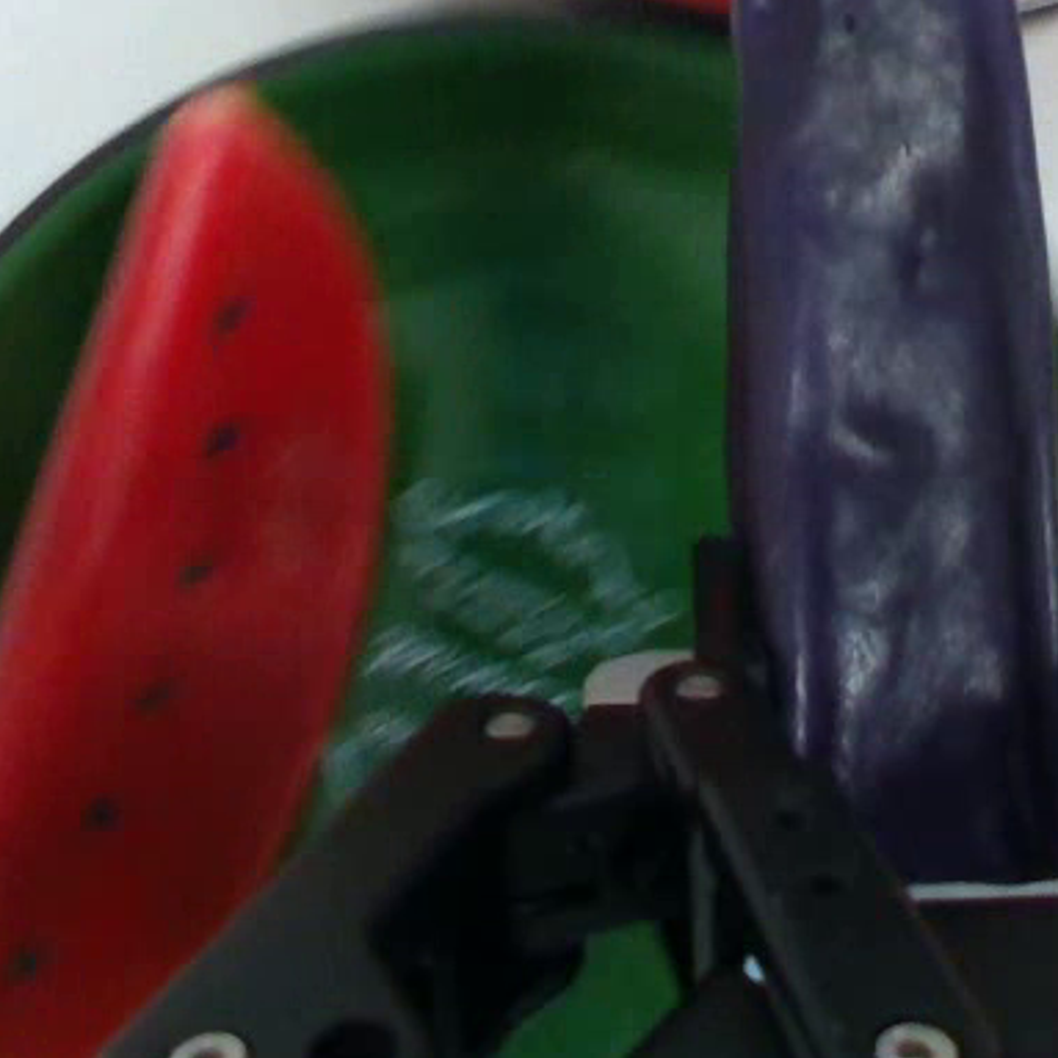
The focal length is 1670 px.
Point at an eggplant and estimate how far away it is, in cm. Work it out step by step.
Location: (890, 385)
Edge pixels: (732, 332), (1052, 318)
Span in the image = sqrt((1052 - 732)**2 + (332 - 318)**2) = 320 px
Physical span ~ 3.2 cm
Distance from the camera = focal length * physical span / span in the image = 1670 * 3.2 / 320 = 16.7 cm
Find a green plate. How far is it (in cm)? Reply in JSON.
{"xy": [534, 164], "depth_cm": 28.7}
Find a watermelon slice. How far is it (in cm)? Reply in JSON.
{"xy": [158, 683], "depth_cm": 23.6}
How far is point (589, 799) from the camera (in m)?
0.142
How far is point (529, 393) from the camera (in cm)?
29.6
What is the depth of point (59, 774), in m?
0.221
